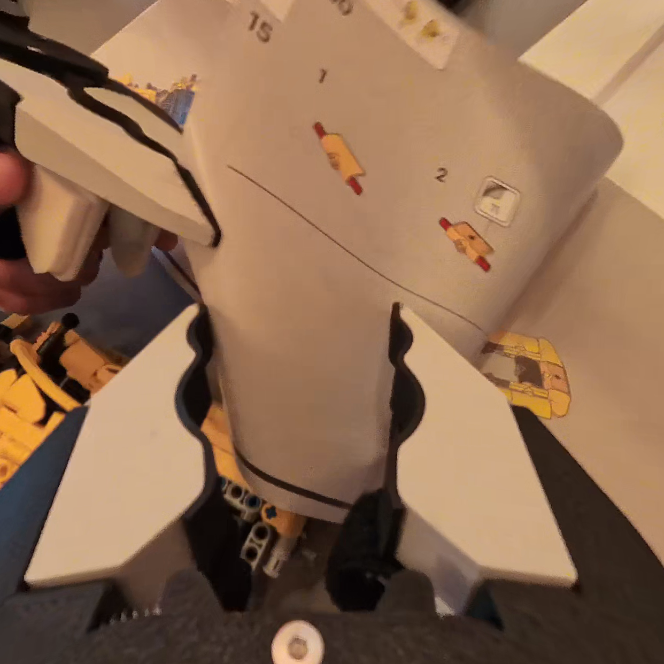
<question>What's the distance from my viewpoint to the spot at pixel (147, 317) (cm)? Round it.</question>
<answer>25</answer>
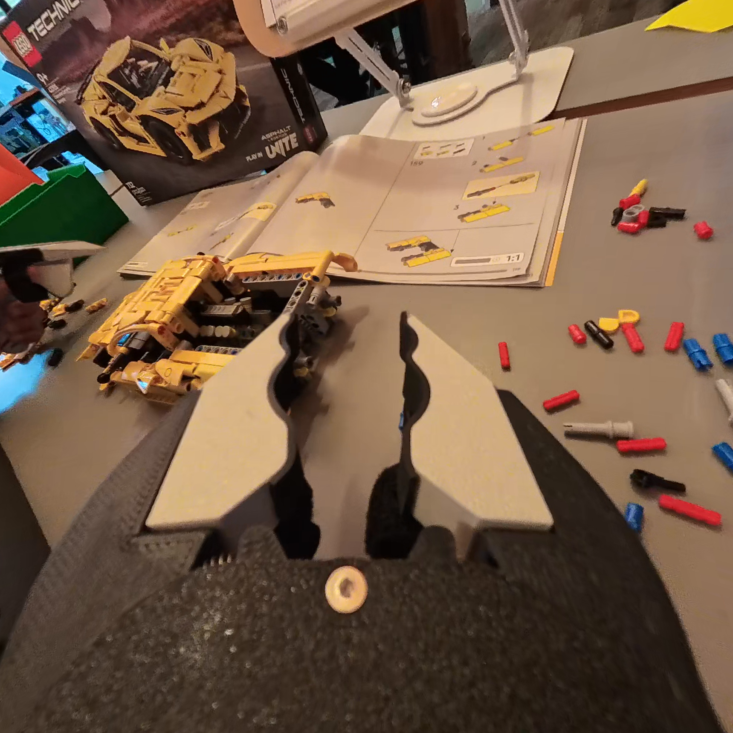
<question>What's the distance from my viewpoint to the spot at pixel (702, 159) (cm)? Round it.</question>
<answer>22</answer>
